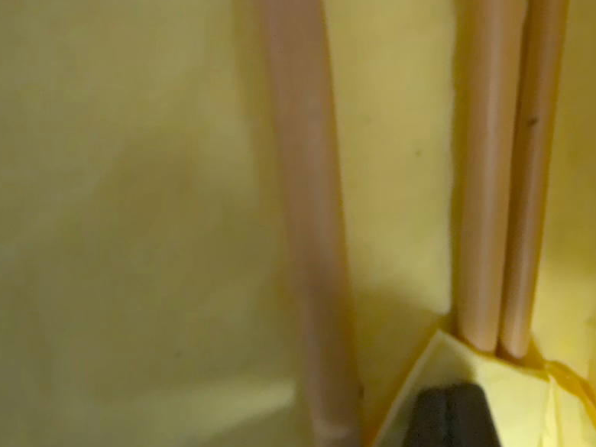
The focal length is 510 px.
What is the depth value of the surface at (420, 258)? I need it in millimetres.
approximately 84 mm
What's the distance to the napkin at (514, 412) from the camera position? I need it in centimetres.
approximately 10.4 cm
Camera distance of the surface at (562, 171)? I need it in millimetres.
approximately 82 mm
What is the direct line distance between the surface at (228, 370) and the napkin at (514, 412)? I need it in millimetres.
approximately 59 mm
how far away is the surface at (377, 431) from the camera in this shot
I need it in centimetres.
approximately 9.5 cm
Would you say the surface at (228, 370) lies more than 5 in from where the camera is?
no
